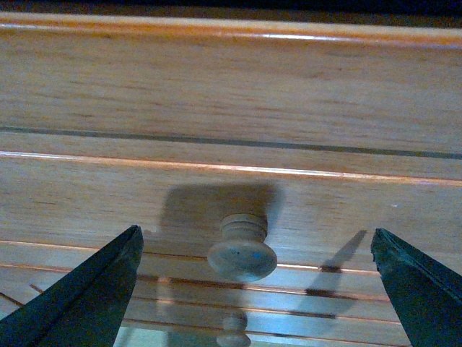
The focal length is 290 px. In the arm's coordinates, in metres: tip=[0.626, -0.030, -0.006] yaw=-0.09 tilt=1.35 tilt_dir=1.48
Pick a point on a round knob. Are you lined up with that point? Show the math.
Round knob: at (242, 254)
Going straight down, the gripper lands at: (255, 238)
Offset right in the image ≈ -0.005 m
Offset up in the image ≈ -0.009 m
Image right, in the arm's axes = (cos(yaw), sin(yaw)) = (cos(-0.09), sin(-0.09)) = (0.996, -0.090)
Image up, in the arm's axes = (-sin(yaw), cos(yaw)) = (0.090, 0.996)
Move = offset right × image right + offset up × image up = -0.005 × (0.996, -0.090) + (-0.009) × (0.090, 0.996) = (-0.006, -0.009) m
Target = tip + move = (0.626, -0.030) + (-0.006, -0.009) = (0.620, -0.039) m
Distance to move = √((-0.006)² + (-0.009)²) = 0.011 m
Lined up (within 0.02 m)? 0.011 < 0.02, so yes
